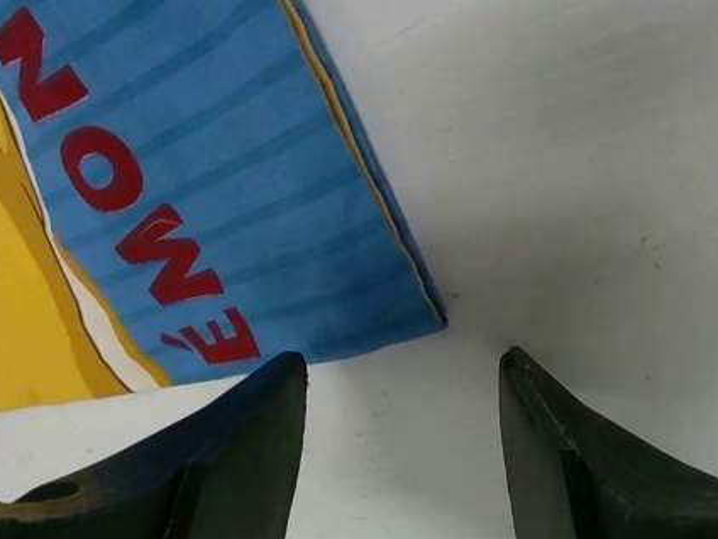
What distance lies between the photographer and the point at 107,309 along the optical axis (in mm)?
188

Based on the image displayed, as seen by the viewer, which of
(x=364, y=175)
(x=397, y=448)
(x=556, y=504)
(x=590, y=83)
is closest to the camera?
(x=556, y=504)

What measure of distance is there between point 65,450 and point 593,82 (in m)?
0.222

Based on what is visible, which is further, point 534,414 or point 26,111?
point 26,111

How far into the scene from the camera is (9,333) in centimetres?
21.6

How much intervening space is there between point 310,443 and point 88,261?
76 mm

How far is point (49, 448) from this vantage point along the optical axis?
252 millimetres

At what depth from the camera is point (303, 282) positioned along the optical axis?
152mm

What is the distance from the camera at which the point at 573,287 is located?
5.14 inches

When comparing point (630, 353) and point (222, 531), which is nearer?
point (222, 531)

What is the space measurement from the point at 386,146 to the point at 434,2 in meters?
0.029

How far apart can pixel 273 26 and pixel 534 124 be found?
50 mm

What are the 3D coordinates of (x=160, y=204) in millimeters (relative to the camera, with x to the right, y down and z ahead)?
(-45, -15, 159)

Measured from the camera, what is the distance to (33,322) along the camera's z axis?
0.208 metres

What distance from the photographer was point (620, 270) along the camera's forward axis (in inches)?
4.91

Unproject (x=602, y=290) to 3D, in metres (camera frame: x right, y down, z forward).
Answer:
(0.048, 0.004, 0.128)

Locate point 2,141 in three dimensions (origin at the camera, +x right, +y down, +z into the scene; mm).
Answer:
(-87, -31, 173)

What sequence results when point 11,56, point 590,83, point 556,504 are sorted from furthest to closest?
point 11,56 → point 590,83 → point 556,504

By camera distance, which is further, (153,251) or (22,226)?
(22,226)

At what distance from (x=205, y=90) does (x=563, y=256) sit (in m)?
0.078

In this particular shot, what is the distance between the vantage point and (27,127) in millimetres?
164

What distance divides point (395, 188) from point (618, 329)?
0.053m

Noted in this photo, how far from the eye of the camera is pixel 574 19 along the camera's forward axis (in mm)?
107
